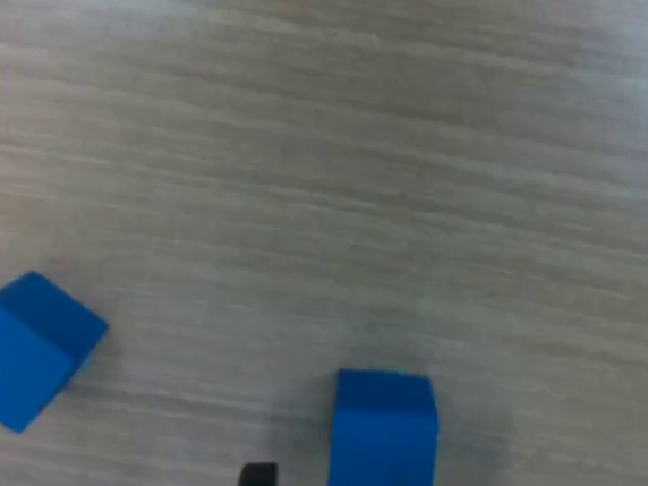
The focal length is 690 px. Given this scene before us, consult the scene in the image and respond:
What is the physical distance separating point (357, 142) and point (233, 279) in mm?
50

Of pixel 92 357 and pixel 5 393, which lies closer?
pixel 5 393

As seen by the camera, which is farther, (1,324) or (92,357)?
(92,357)

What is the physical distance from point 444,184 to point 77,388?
0.379 feet

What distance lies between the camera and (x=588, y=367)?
0.190 m

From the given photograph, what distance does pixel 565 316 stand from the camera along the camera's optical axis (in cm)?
18.7

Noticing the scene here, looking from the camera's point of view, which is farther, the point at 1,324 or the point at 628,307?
the point at 628,307

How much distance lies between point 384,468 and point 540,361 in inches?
2.14

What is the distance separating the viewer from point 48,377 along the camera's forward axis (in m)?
0.167

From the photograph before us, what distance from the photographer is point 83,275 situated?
0.619ft

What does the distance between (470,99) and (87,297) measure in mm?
115

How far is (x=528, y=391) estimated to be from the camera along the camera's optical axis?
0.630 ft

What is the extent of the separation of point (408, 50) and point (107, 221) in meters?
0.090

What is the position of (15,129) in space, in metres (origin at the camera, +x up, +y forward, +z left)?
(0.029, 0.181, 0.080)

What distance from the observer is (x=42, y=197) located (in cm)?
18.5

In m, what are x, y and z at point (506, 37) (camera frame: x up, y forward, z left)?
(0.051, 0.173, -0.046)

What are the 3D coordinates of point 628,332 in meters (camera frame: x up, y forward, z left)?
(-0.024, 0.188, -0.082)

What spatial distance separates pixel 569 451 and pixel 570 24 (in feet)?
0.378

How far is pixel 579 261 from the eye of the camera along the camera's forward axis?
184mm

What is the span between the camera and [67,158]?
18.2cm

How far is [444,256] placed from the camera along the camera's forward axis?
18.5cm
